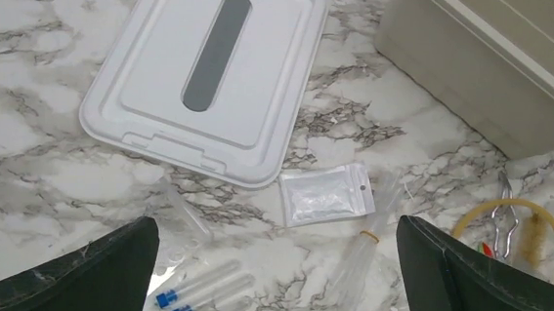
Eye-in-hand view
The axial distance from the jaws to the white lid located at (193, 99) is 11 inches.
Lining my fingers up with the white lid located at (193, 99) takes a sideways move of 4 inches left.
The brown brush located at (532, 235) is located 17 inches from the end effector's fingertips.
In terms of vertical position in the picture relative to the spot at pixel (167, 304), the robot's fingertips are further up.
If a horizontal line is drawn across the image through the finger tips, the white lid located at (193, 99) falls above it.
